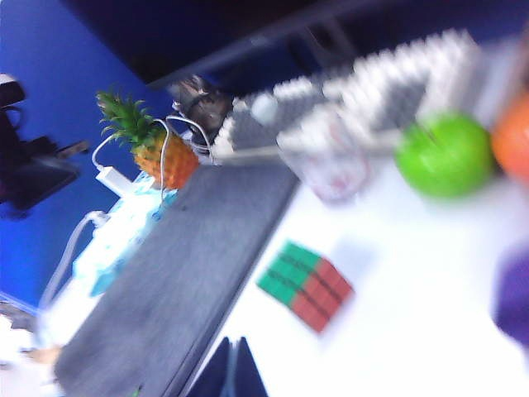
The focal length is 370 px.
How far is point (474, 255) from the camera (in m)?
0.31
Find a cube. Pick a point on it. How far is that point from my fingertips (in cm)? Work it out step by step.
Where the fingertips would meet: pixel (234, 343), depth ~ 9.6 cm
Cube: pixel (305, 285), depth ~ 32.6 cm
Forward = object depth - fingertip depth = 32.6 - 9.6 = 23.0 cm
Right of the fingertips ~ 4.0 cm
Down from the fingertips ~ 3.9 cm
Distance = sqrt(forward**2 + right**2 + down**2) = sqrt(23.0**2 + 4.0**2 + 3.9**2) = 23.7 cm
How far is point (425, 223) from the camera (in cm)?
35.6
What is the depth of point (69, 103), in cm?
80.4
